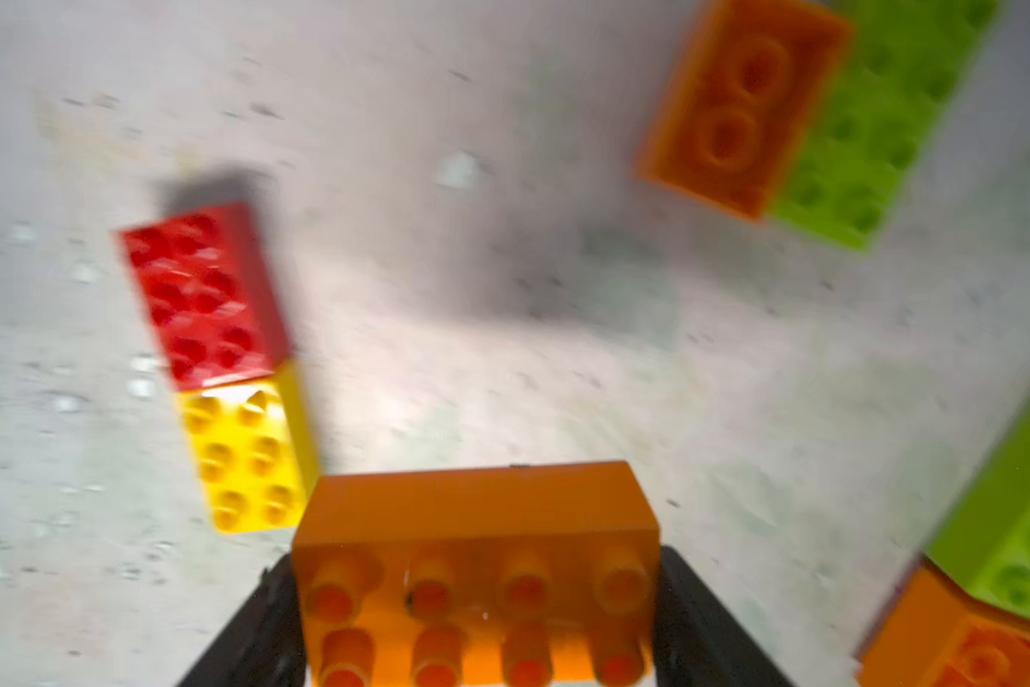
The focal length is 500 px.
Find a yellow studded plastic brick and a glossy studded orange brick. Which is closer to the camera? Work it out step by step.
Yellow studded plastic brick: pixel (246, 423), depth ≈ 15.2 cm
Glossy studded orange brick: pixel (471, 576), depth ≈ 8.2 cm
Depths: 8.2 < 15.2
Closer to the camera: glossy studded orange brick
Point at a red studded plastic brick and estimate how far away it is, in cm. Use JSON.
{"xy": [197, 257], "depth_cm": 14.0}
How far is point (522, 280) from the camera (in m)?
0.162
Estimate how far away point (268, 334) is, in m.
0.151
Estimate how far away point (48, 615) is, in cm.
20.5
